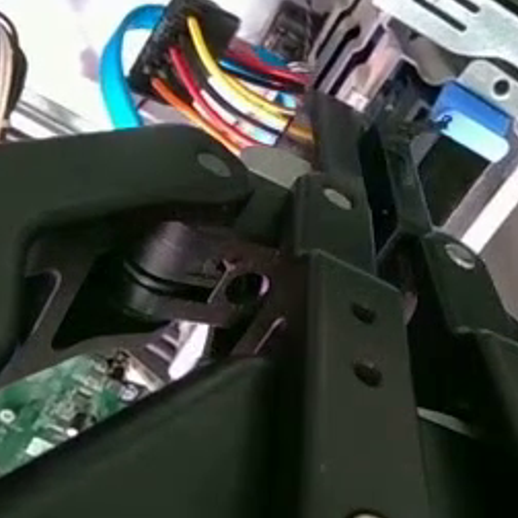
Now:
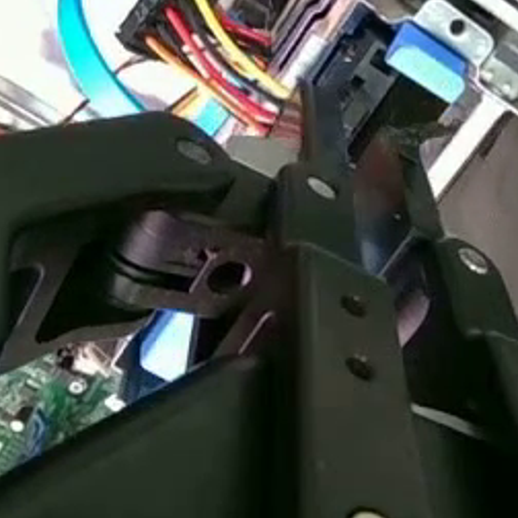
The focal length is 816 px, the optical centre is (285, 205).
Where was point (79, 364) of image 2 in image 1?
[129, 375]
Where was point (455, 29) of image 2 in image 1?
[499, 89]
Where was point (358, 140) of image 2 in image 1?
hidden
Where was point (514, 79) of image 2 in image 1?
out of view
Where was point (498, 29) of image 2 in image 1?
out of view
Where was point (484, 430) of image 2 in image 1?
on the gripper
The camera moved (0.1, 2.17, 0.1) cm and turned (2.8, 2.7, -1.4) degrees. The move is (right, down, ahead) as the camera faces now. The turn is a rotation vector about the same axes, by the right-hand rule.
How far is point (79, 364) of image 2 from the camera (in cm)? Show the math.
Match in image 1: (129, 375)
Lens distortion: small
Corrected for the turn = (129, 375) rotated by (-2.8, -2.7, 1.4) degrees = (82, 415)
Shift in y = 415 - 364 = 51 px
Pixels from centre = 415 - 205 = 210 px
Depth = (focal length · move down - pixels from centre · move ahead) / shift = (816 · 2.17 - 210 · 0.1) / 51 = (1770.72 - 21) / 51 = 1749.72 / 51 = 34.3 cm
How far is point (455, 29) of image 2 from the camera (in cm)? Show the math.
Match in image 1: (499, 89)
Lens distortion: small
Corrected for the turn = (499, 89) rotated by (-2.8, -2.7, 1.4) degrees = (460, 135)
Shift in y = 135 - 29 = 106 px
Pixels from centre = 135 - 205 = -70 px
Depth = (focal length · move down - pixels from centre · move ahead) / shift = (816 · 2.17 - (-70) · 0.1) / 106 = (1770.72 - (-7)) / 106 = 1777.72 / 106 = 16.8 cm
